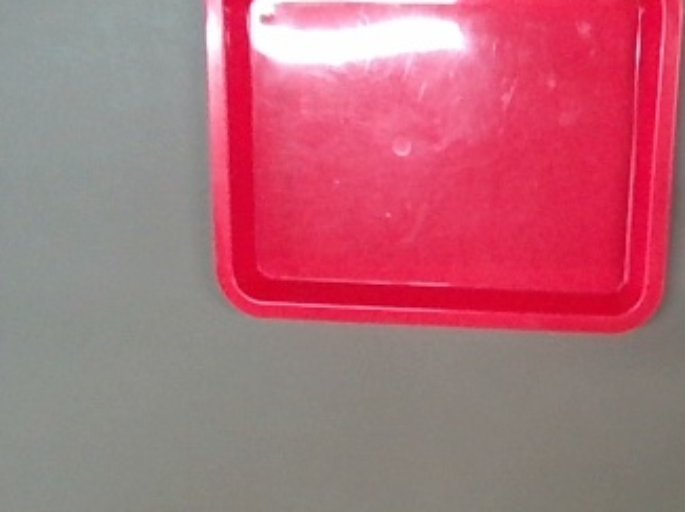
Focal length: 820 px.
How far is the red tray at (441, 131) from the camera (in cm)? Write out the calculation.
Actual span ≈ 33.0 cm
Edges: (211, 136), (672, 144)
Apparent span = √((672 - 211)² + (144 - 136)²) = 461 px
Distance from the camera = focal length · actual span / apparent span = 820 · 33.0 / 461 = 58.7 cm
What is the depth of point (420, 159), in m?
0.61
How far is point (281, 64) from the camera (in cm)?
60.5
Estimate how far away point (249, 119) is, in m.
0.61
